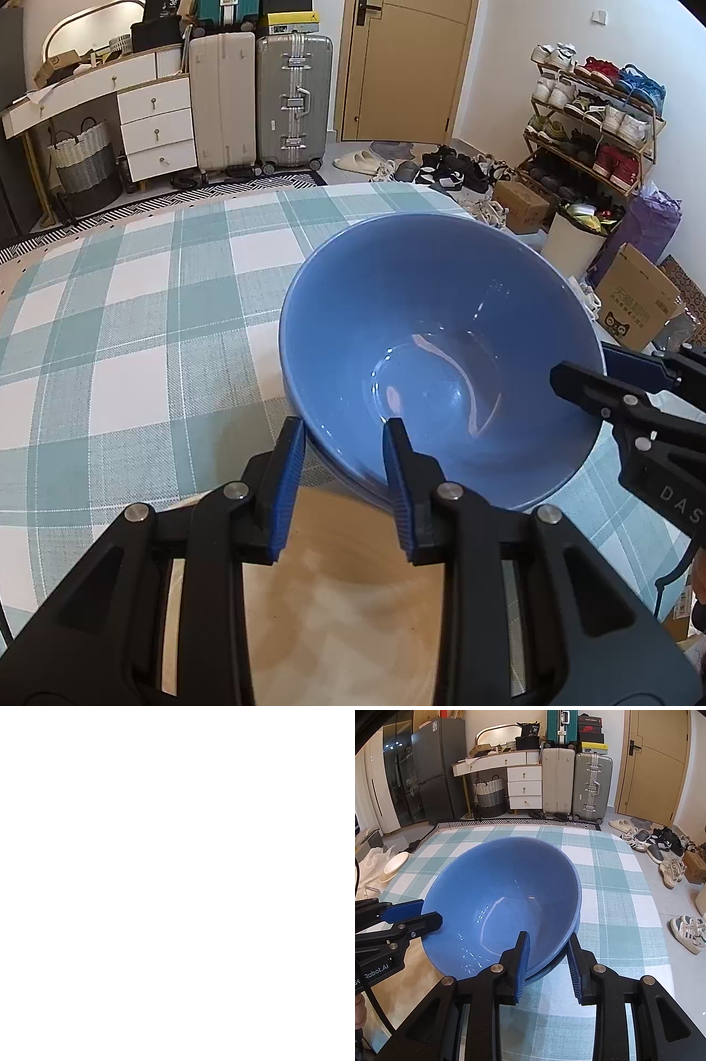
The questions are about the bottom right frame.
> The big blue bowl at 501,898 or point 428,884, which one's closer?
The big blue bowl at 501,898.
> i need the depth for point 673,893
941 mm.
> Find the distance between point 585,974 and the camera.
69 mm.
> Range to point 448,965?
134 mm.
